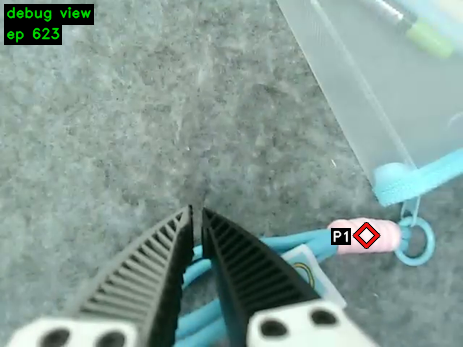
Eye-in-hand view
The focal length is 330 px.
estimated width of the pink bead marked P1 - 0.6 in
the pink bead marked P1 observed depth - 5.6 in
